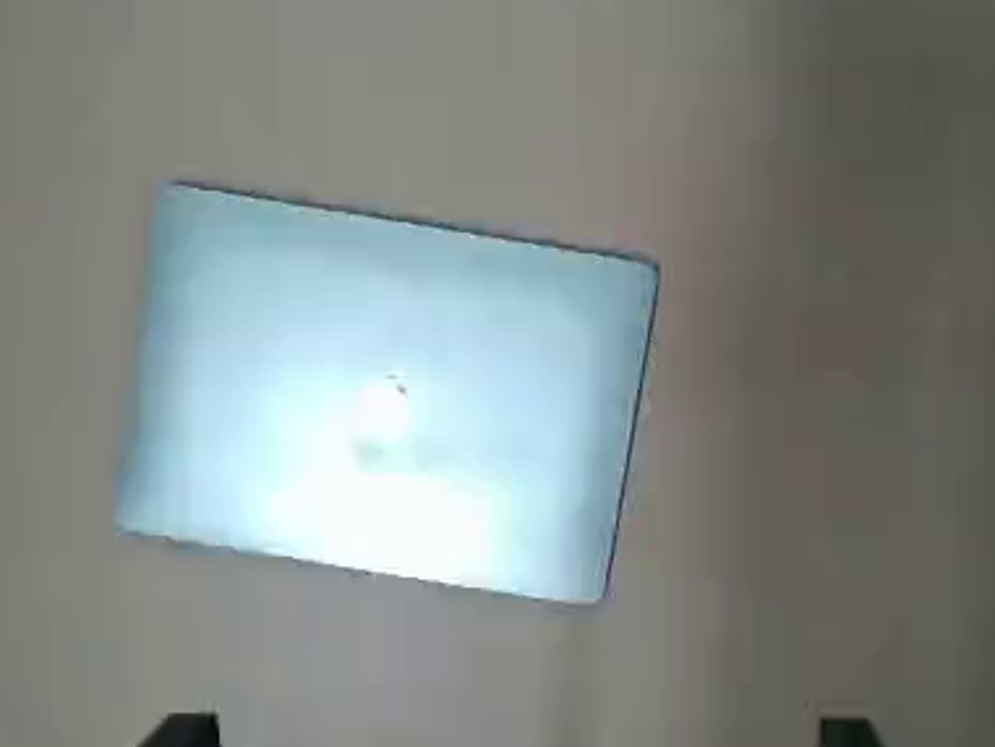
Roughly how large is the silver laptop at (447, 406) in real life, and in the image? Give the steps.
Actual span ≈ 30.5 cm
Edges: (139, 354), (631, 437)
Apparent span = √((631 - 139)² + (437 - 354)²) = 499 px
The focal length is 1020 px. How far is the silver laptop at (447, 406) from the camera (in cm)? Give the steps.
Depth = focal length · actual span / apparent span = 1020 · 30.5 / 499 = 62.3 cm
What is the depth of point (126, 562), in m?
0.627
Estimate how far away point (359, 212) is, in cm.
61.5
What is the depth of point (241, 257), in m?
0.615
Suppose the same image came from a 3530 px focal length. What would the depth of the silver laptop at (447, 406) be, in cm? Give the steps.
Depth = focal length · actual span / apparent span = 3530 · 30.5 / 499 = 215.8 cm
